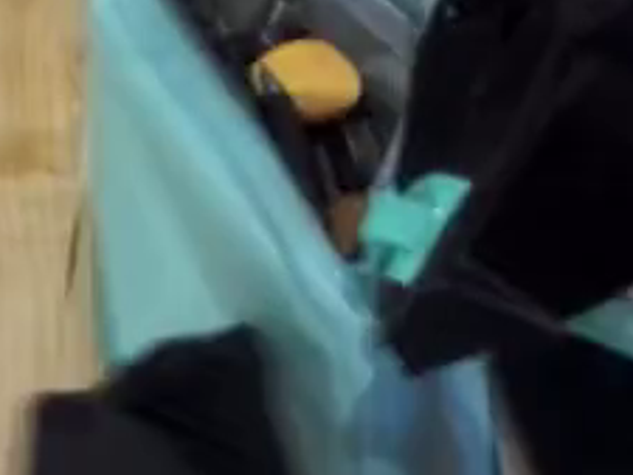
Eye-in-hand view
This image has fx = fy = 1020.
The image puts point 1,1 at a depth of 38.8cm.
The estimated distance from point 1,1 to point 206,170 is 22.0cm.
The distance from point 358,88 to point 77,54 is 11.4cm.
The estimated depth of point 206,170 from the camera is 20.8cm.
